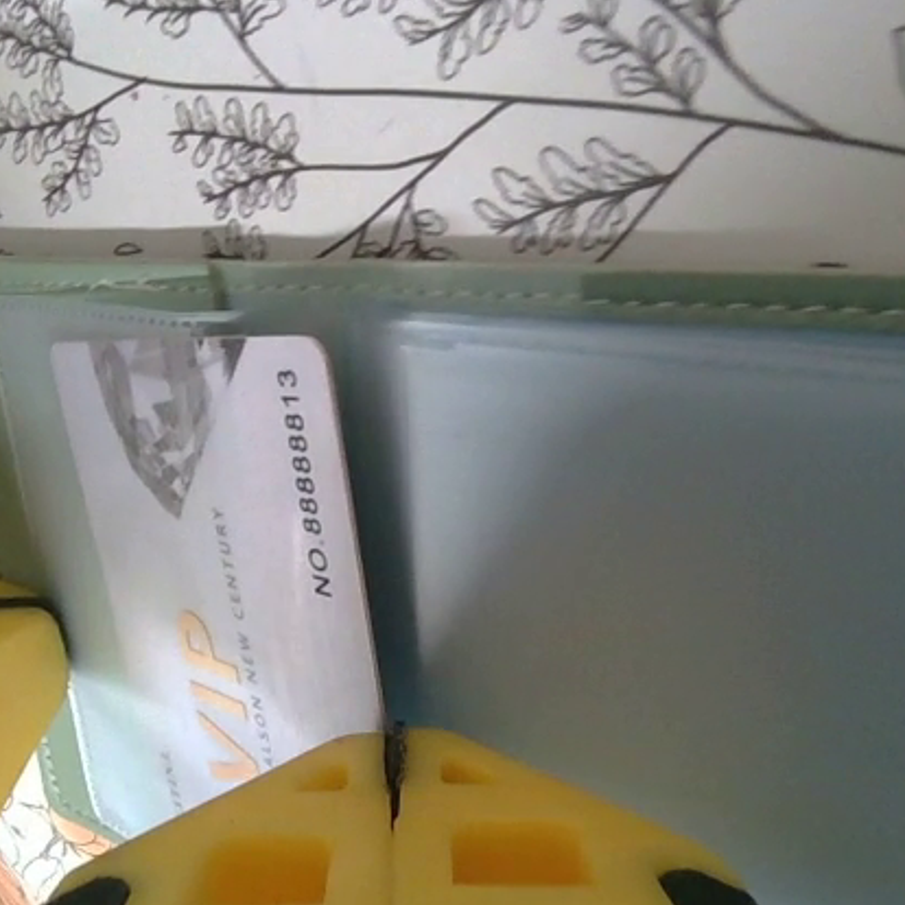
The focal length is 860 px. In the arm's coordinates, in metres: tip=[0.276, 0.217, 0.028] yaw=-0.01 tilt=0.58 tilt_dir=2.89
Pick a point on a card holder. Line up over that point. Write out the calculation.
Card holder: at (702, 519)
Where the gripper would land: (430, 731)
Offset right in the image: about 0.028 m
Offset up in the image: about 0.032 m
Image right, in the arm's axes = (cos(yaw), sin(yaw)) = (cos(-0.01), sin(-0.01)) = (1.000, -0.010)
Image up, in the arm's axes = (-sin(yaw), cos(yaw)) = (0.010, 1.000)
Move = offset right * image right + offset up * image up = 0.028 * (1.000, -0.010) + 0.032 * (0.010, 1.000) = (0.028, 0.032) m
New position = tip + move = (0.276, 0.217) + (0.028, 0.032) = (0.304, 0.249) m
Length of the move = sqrt(0.028^2 + 0.032^2) = 0.043 m
Lined up to begin with (within 0.02 m)? 0.043 >= 0.02, so no
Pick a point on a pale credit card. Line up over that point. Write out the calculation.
Pale credit card: at (232, 560)
Where the gripper would land: (430, 731)
Offset right in the image: about -0.024 m
Offset up in the image: about 0.019 m
Image right, in the arm's axes = (cos(yaw), sin(yaw)) = (cos(-0.01), sin(-0.01)) = (1.000, -0.010)
Image up, in the arm's axes = (-sin(yaw), cos(yaw)) = (0.010, 1.000)
Move = offset right * image right + offset up * image up = -0.024 * (1.000, -0.010) + 0.019 * (0.010, 1.000) = (-0.024, 0.019) m
New position = tip + move = (0.276, 0.217) + (-0.024, 0.019) = (0.252, 0.236) m
Length of the move = sqrt((-0.024)^2 + 0.019^2) = 0.031 m
Lined up to begin with (within 0.02 m)? 0.031 >= 0.02, so no
